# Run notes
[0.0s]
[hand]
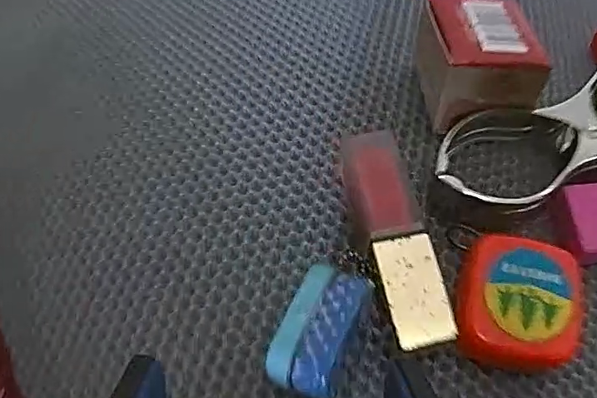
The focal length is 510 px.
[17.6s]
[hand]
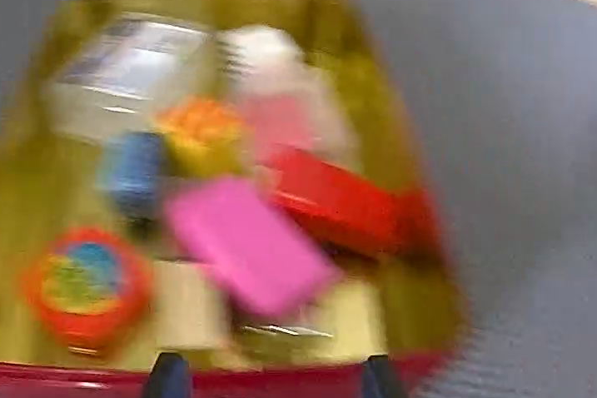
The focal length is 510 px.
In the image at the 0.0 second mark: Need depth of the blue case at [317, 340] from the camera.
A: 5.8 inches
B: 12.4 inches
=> A
